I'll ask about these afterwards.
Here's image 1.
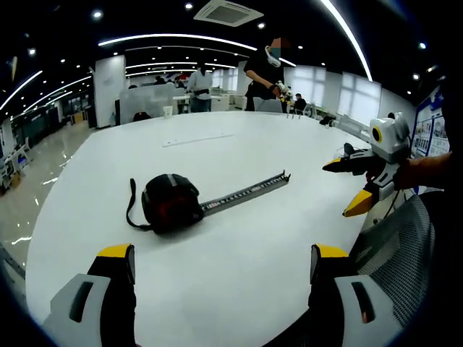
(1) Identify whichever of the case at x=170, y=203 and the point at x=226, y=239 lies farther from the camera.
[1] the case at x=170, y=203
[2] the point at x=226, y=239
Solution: 2
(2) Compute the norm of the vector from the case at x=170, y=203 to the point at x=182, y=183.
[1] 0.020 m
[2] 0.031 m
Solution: 2
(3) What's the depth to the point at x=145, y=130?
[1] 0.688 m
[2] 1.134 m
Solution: 1
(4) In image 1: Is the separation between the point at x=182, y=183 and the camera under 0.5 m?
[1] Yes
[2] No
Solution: 1
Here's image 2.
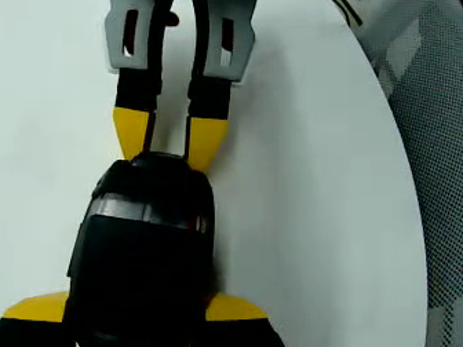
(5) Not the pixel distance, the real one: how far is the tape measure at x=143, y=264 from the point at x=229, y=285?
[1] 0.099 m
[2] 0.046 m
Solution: 1
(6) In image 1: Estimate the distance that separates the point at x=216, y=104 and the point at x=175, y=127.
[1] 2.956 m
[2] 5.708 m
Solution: 1
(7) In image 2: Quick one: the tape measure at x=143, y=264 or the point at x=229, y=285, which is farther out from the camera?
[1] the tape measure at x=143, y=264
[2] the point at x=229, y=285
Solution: 2
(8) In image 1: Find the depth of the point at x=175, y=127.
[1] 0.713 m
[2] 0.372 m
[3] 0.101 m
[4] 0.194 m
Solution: 1
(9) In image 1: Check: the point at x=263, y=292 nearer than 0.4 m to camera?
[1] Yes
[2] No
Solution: 1
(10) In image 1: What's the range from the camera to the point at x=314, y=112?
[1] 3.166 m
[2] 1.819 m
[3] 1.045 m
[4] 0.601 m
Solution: 1
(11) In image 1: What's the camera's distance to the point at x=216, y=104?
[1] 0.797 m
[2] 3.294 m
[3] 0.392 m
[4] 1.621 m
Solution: 2
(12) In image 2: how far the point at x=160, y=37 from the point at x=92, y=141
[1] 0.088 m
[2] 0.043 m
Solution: 1
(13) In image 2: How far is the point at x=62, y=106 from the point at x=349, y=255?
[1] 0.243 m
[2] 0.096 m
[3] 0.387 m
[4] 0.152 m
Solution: 1
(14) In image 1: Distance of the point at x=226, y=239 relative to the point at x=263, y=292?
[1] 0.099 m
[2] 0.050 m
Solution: 1
